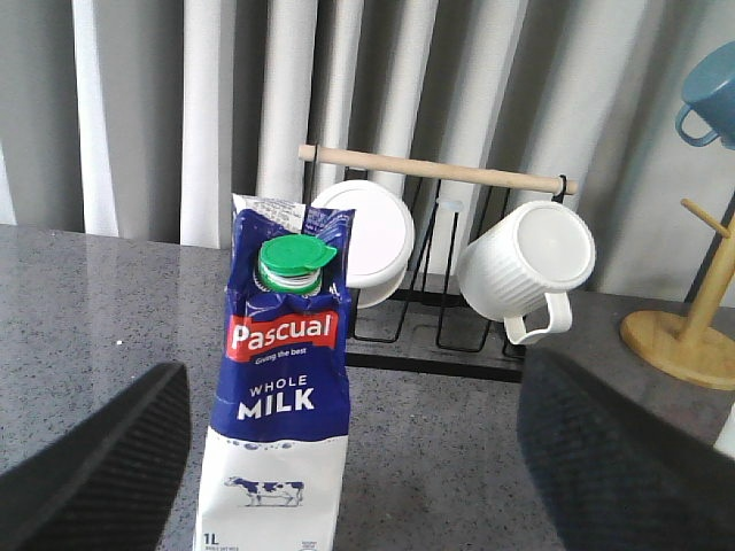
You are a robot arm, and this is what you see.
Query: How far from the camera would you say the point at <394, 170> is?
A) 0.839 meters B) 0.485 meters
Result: B
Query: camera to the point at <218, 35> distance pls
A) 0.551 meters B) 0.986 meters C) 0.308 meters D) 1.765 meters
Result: A
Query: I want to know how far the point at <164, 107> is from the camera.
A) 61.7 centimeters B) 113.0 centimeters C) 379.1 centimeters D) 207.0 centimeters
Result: A
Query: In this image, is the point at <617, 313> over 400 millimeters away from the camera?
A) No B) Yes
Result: B
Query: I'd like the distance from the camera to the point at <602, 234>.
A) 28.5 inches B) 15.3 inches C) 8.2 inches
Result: A
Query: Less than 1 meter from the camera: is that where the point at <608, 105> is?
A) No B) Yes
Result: B
